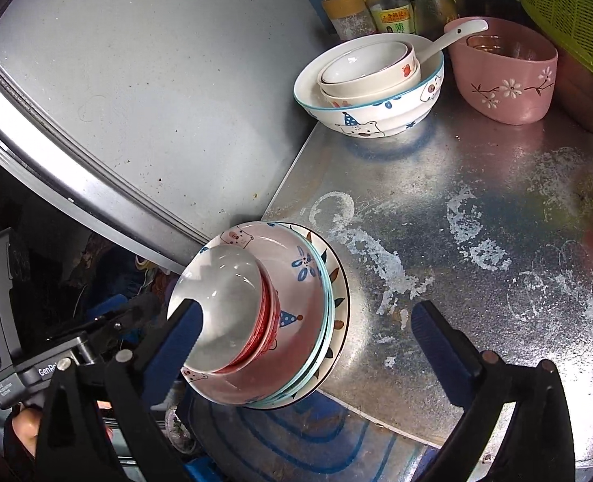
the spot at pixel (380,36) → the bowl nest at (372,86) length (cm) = 16
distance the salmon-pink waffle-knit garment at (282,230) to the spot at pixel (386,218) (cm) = Can't see any salmon-pink waffle-knit garment.
